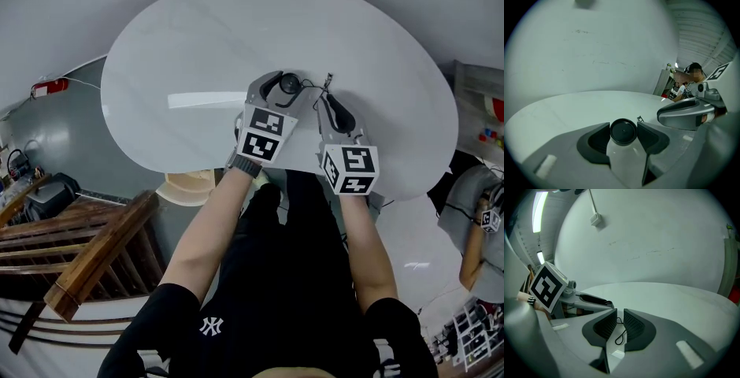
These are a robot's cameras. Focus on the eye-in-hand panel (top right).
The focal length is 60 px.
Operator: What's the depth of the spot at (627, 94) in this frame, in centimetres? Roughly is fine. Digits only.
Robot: 35
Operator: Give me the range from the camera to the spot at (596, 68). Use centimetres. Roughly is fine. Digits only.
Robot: 26
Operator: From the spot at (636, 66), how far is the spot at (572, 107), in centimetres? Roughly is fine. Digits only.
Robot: 48
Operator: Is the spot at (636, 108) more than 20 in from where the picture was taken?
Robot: No.
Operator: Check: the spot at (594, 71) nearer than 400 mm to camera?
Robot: Yes.
